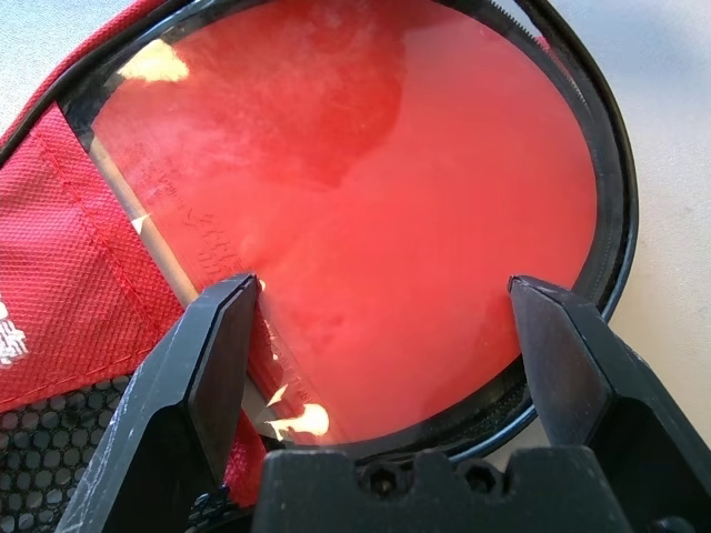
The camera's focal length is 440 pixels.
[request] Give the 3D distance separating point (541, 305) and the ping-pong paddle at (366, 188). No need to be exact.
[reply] 6 centimetres.
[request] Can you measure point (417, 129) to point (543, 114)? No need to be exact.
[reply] 4 centimetres.
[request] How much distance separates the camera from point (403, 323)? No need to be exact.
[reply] 12 centimetres.
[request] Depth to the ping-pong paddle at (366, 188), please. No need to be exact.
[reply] 13 centimetres.
